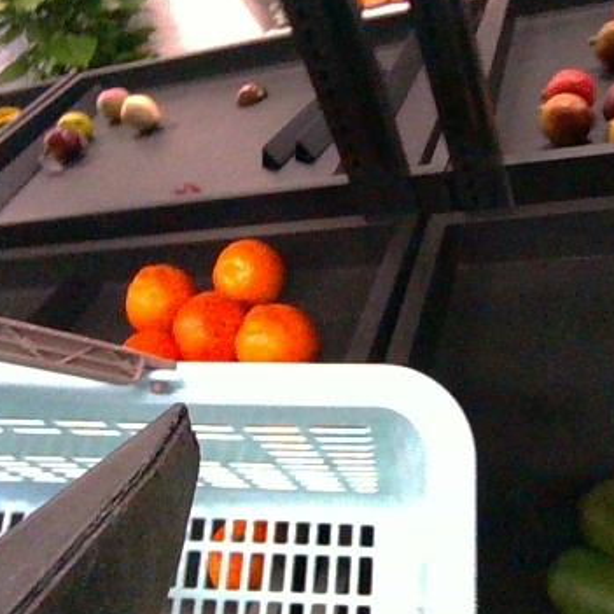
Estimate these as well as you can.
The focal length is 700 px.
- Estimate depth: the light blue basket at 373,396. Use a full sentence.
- The light blue basket at 373,396 appears at a camera distance of 27.9 cm.
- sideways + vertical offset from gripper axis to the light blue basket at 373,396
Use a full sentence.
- Aligning the claw with the light blue basket at 373,396 in the gripper's frame takes 2.3 cm left and 11.6 cm down.
